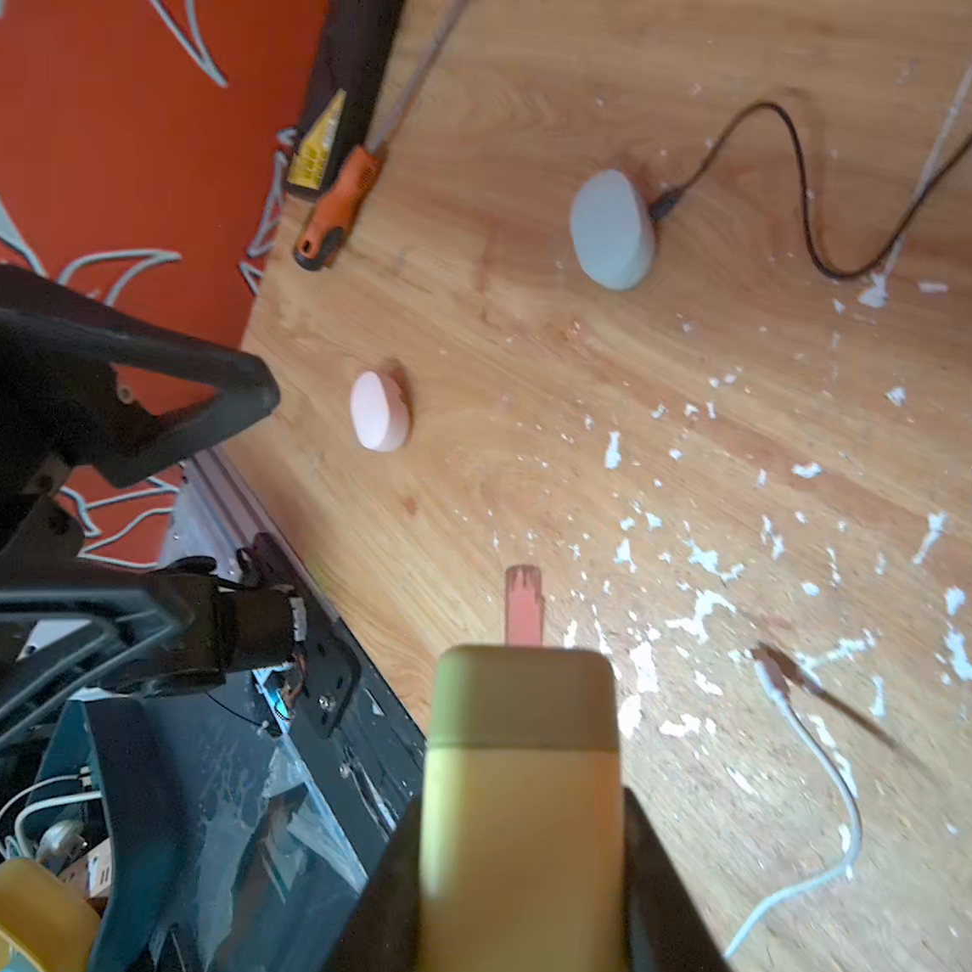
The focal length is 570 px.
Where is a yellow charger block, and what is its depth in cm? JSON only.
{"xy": [519, 949], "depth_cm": 7.0}
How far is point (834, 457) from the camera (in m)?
0.255
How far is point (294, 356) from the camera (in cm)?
56.2
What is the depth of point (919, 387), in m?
0.236
